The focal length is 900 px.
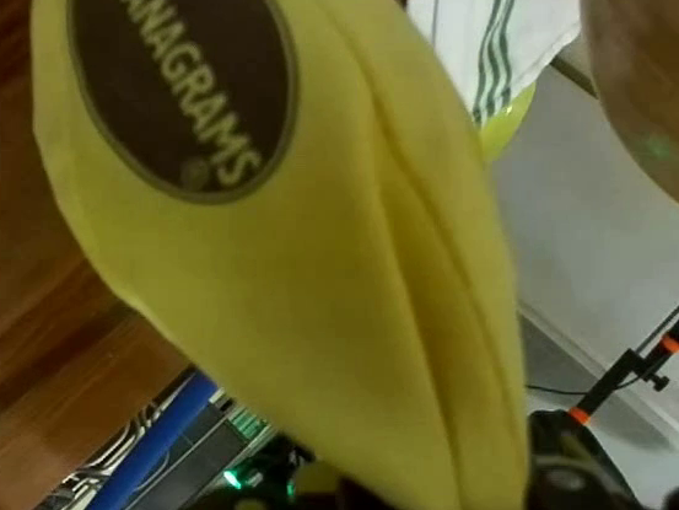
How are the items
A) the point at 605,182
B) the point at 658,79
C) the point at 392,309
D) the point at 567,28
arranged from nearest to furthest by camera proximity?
the point at 392,309
the point at 658,79
the point at 567,28
the point at 605,182

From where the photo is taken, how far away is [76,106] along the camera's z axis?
127 mm

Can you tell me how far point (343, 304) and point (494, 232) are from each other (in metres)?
0.02

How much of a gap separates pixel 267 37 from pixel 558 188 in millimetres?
2259

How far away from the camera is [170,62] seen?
125mm

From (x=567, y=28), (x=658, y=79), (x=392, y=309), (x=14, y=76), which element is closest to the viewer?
(x=392, y=309)

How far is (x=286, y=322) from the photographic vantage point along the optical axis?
0.12 metres

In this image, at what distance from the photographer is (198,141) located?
0.12 meters

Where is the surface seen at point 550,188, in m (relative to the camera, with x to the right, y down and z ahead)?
(0.522, -0.161, 2.325)

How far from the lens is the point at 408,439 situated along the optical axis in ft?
0.39

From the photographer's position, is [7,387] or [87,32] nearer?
[87,32]

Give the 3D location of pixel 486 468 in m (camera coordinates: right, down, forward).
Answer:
(0.020, 0.029, 0.120)

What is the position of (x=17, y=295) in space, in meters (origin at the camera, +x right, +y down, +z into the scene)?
(-0.110, 0.014, 0.299)

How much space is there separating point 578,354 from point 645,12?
1.84 metres

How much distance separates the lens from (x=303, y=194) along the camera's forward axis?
12.1 centimetres

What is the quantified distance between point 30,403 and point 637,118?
1.104 feet

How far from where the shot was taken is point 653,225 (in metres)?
2.16

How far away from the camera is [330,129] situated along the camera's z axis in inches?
4.73

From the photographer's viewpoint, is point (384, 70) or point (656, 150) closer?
point (384, 70)

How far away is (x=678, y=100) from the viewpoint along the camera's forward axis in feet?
1.49

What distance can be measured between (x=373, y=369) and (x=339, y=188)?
2.4 cm
